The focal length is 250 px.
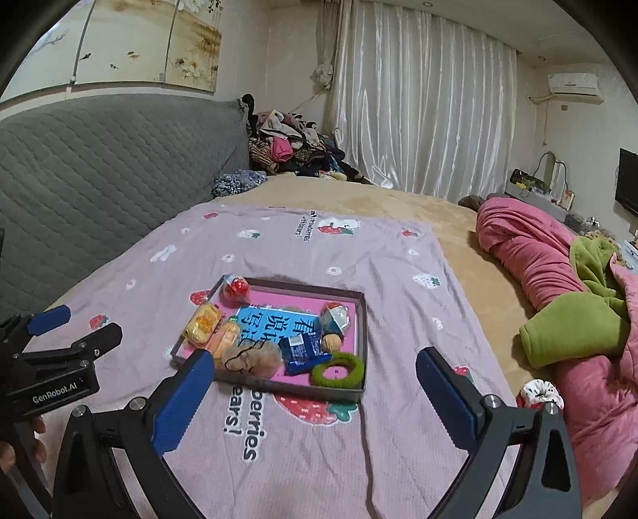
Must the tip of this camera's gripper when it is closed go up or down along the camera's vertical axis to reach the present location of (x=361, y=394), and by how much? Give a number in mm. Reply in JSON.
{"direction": "down", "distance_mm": 124}

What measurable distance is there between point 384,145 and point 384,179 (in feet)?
1.199

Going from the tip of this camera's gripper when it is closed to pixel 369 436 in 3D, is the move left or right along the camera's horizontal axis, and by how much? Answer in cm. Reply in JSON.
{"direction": "right", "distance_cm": 6.7}

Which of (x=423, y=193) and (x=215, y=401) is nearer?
(x=215, y=401)

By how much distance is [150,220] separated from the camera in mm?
786

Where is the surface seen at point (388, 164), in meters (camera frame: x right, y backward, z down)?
(0.737, -2.250, -1.174)

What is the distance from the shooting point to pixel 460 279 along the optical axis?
61.1 centimetres

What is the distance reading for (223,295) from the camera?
49.7 cm

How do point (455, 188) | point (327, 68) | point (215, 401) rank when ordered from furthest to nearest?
1. point (455, 188)
2. point (327, 68)
3. point (215, 401)

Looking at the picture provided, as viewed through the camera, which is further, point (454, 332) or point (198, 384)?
point (454, 332)

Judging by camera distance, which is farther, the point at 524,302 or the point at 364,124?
the point at 364,124

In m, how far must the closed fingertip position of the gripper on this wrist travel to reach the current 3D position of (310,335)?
0.264

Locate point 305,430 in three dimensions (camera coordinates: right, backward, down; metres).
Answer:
(-0.015, -0.278, 0.199)

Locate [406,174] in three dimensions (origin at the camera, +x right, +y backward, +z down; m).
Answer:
(0.944, -2.294, -1.103)

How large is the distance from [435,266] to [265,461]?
626mm

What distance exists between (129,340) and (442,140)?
2898 mm

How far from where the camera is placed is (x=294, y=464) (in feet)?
0.760

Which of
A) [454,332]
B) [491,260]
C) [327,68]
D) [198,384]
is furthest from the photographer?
[327,68]

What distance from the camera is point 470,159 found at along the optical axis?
2133 millimetres

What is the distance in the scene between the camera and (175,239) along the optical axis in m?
0.673

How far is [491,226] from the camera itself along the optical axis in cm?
69.7

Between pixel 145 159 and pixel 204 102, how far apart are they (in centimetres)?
72.2

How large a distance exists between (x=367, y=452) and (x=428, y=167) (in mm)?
2710

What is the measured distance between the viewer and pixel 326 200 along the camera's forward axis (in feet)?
3.694

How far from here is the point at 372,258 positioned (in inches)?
25.12

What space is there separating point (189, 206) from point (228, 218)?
1.229ft

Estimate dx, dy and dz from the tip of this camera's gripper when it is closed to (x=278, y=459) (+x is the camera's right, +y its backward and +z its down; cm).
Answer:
(-4.8, -10.7, 18.2)
